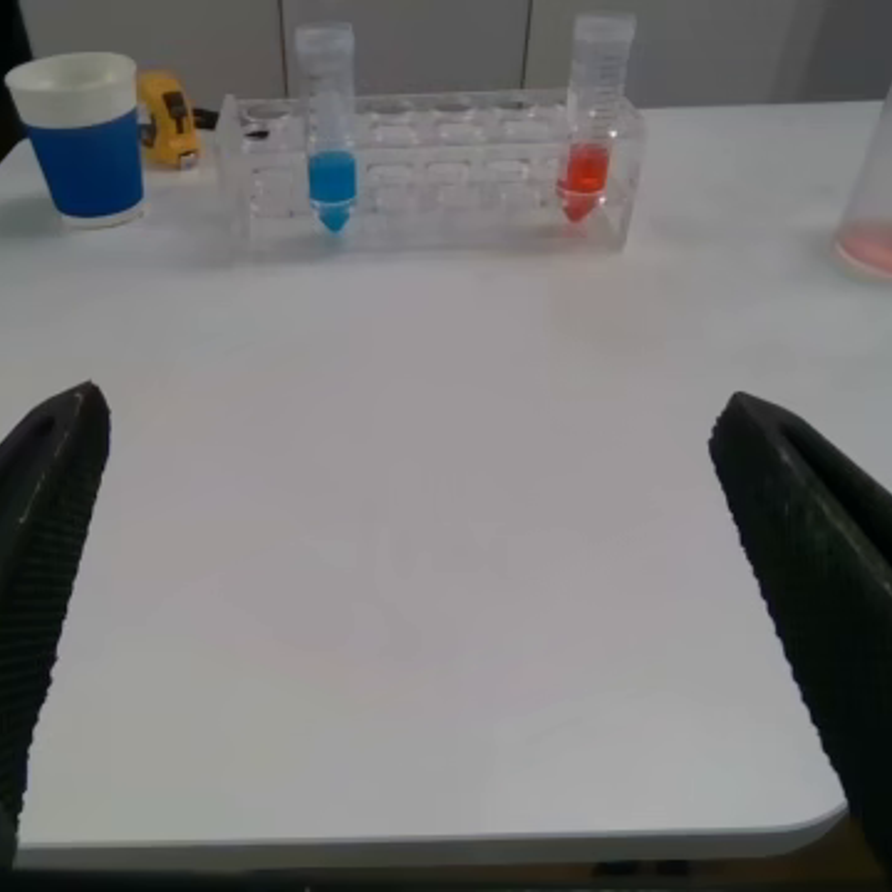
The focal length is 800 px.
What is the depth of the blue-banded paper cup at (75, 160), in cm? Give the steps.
True size ≈ 10.7 cm
Edge pixels: (69, 56), (80, 226)
Size in the image = √((80 - 69)² + (226 - 56)²) = 170 px
Distance from the camera = focal length × true size / size in the image = 800 × 10.7 / 170 = 50.4 cm
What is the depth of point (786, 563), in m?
0.097
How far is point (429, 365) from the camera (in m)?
0.386
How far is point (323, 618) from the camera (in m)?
0.274
